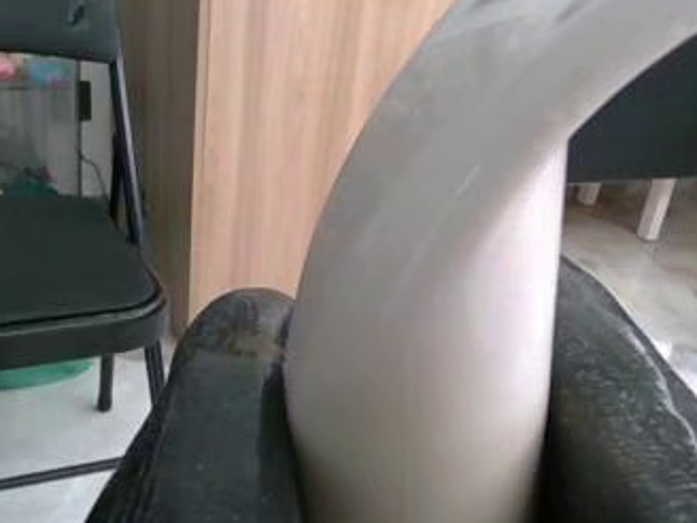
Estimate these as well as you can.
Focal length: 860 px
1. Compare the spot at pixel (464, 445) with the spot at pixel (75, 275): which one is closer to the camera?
The spot at pixel (464, 445)
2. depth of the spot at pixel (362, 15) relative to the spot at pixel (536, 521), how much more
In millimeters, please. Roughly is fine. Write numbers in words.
One thousand two hundred seventy-two millimetres
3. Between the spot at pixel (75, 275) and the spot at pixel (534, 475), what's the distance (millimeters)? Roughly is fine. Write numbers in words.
Eight hundred twenty-eight millimetres
